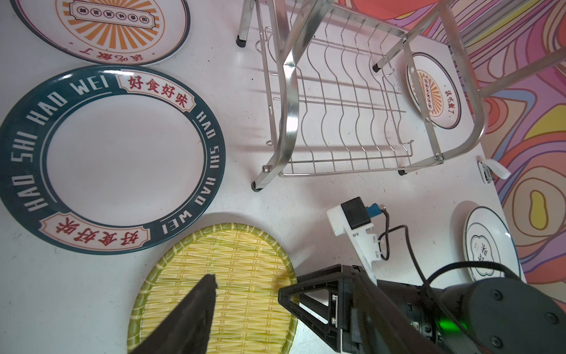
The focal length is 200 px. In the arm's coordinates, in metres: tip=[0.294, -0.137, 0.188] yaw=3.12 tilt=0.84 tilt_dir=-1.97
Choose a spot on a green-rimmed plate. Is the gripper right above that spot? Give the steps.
Green-rimmed plate: at (122, 159)
Spot straight below the gripper: (229, 258)
Gap right in the picture ≈ -0.127 m
Gap up in the picture ≈ 0.103 m
Picture right, in the arm's axes = (cos(yaw), sin(yaw)) = (cos(3.12), sin(3.12)) = (-1.000, 0.022)
Picture up, in the arm's axes = (-sin(yaw), cos(yaw)) = (-0.022, -1.000)
Move = gap right × picture right + gap up × picture up = -0.127 × (-1.000, 0.022) + 0.103 × (-0.022, -1.000) = (0.125, -0.106) m
New position = tip + move = (0.294, -0.137) + (0.125, -0.106) = (0.419, -0.243) m
Length of the move = √(0.125² + (-0.106)²) = 0.164 m
Lined up (within 0.02 m)? 0.164 ≥ 0.02, so no
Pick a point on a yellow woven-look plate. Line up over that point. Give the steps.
Yellow woven-look plate: at (233, 276)
Spot straight below the gripper: (229, 258)
Gap right in the picture ≈ 0.006 m
Gap up in the picture ≈ -0.019 m
Picture right, in the arm's axes = (cos(yaw), sin(yaw)) = (cos(3.12), sin(3.12)) = (-1.000, 0.022)
Picture up, in the arm's axes = (-sin(yaw), cos(yaw)) = (-0.022, -1.000)
Move = gap right × picture right + gap up × picture up = 0.006 × (-1.000, 0.022) + (-0.019) × (-0.022, -1.000) = (-0.006, 0.019) m
New position = tip + move = (0.294, -0.137) + (-0.006, 0.019) = (0.288, -0.118) m
Length of the move = √((-0.006)² + 0.019²) = 0.01992 m
Already lined up (within 0.02 m)? 0.01992 < 0.02, so yes
